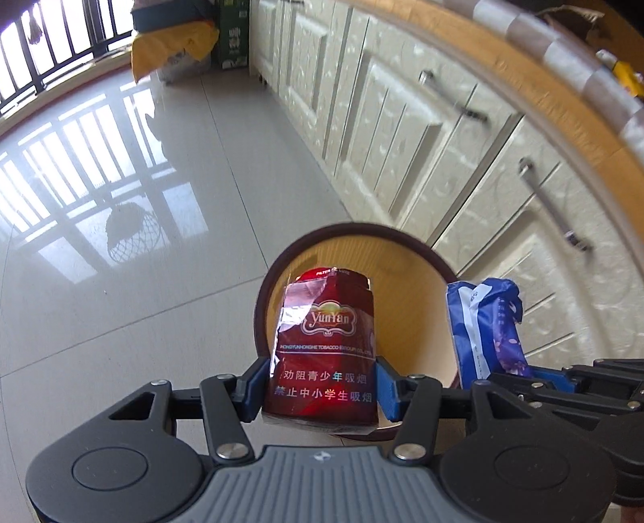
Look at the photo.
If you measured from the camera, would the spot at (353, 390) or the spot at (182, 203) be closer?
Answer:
spot at (353, 390)
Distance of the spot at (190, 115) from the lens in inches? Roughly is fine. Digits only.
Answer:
32
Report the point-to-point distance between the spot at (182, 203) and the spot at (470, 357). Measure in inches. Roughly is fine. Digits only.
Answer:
28
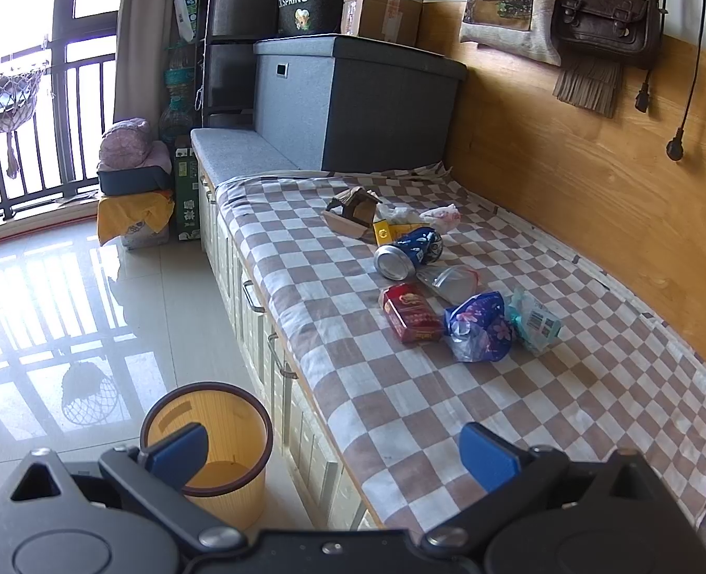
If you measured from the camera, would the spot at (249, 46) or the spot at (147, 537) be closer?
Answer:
spot at (147, 537)
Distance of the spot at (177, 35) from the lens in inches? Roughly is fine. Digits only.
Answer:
58
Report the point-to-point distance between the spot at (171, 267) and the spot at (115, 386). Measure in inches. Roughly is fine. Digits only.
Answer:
26
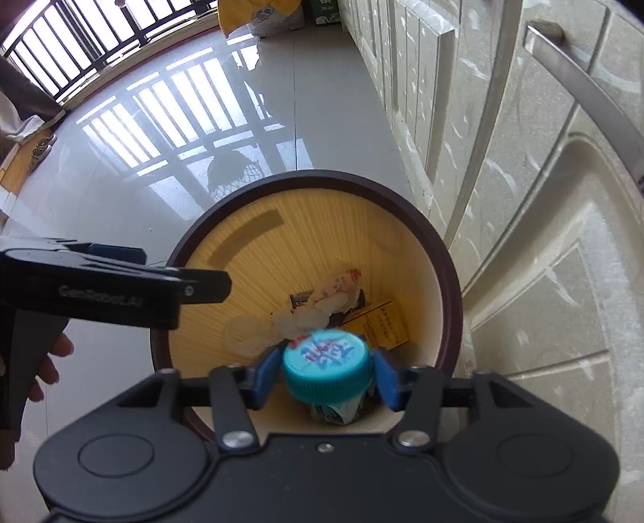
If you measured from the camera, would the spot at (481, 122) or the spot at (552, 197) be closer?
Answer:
spot at (552, 197)
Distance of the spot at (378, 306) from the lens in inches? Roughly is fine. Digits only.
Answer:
14
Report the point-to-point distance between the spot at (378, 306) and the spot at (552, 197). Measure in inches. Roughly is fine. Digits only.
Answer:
10
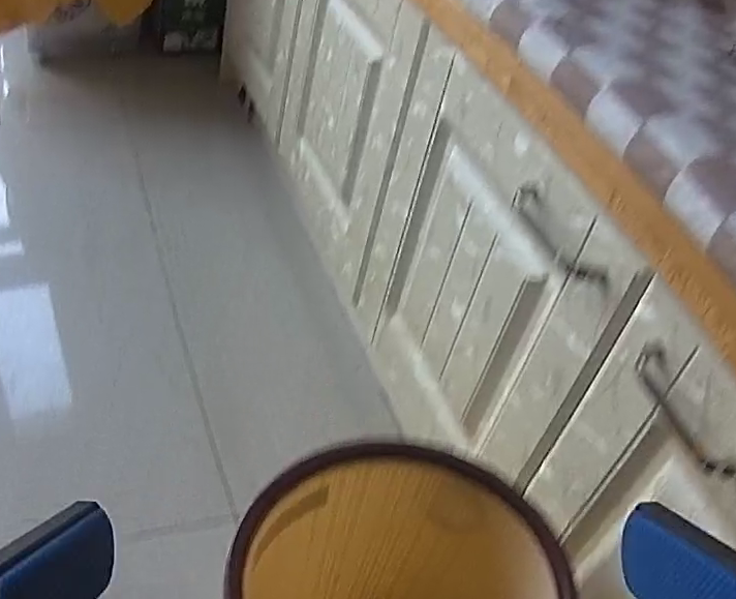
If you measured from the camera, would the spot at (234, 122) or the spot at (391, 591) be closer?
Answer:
spot at (391, 591)
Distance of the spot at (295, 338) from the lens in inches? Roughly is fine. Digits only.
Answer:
39
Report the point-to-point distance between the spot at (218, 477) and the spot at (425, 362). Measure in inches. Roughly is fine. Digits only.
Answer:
10
